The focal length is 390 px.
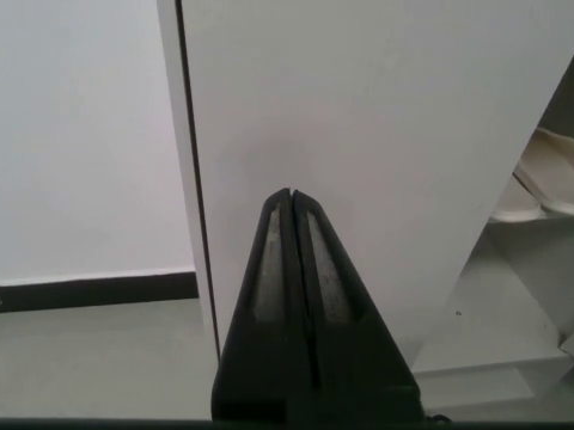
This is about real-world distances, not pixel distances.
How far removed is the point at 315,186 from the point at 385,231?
85 millimetres

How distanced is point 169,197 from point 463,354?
0.488 metres

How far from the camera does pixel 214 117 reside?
0.754 feet

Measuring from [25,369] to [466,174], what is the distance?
72.6 centimetres

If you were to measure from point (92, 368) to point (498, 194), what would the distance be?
2.145 ft

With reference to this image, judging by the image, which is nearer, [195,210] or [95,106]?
[195,210]

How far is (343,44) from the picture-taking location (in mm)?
221

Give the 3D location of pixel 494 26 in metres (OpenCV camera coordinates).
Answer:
(0.118, -0.108, 0.234)

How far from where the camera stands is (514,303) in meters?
0.625

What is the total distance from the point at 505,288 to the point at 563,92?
0.972 feet

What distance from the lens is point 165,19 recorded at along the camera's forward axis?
189mm

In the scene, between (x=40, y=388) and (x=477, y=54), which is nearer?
(x=477, y=54)

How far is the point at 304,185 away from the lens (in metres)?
0.278

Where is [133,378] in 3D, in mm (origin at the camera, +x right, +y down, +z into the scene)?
(-258, 274, 637)

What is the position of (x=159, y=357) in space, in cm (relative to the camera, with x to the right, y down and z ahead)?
(-22.1, 24.8, 66.4)

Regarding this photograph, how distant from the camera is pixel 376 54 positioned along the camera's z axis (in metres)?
0.229

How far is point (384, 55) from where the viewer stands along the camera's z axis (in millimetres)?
230

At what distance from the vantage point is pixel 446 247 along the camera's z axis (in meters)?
0.360

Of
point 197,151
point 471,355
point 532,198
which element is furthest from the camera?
point 471,355

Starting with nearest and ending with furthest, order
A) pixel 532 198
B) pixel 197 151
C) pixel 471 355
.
pixel 197 151 < pixel 532 198 < pixel 471 355

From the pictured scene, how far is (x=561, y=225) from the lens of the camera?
0.572 m

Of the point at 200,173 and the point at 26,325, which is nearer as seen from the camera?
the point at 200,173

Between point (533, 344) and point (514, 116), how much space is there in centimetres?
43.6
